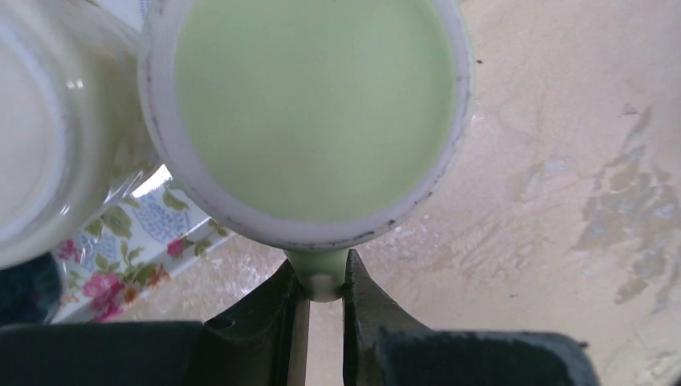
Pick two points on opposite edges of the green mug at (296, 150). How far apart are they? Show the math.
Physical size ≈ 6.9 cm
Edges: (157, 150), (459, 150)
Size in the image = 459 − 157 = 302 px
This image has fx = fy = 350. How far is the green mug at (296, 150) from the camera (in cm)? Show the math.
Depth = focal length × physical size ÷ size in the image = 350 × 6.9 ÷ 302 = 8.0 cm
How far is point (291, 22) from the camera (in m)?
0.07
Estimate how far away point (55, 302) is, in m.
0.17
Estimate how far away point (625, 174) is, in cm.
26.4
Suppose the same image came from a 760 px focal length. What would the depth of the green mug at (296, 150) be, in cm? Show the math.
Depth = focal length × physical size ÷ size in the image = 760 × 6.9 ÷ 302 = 17.4 cm
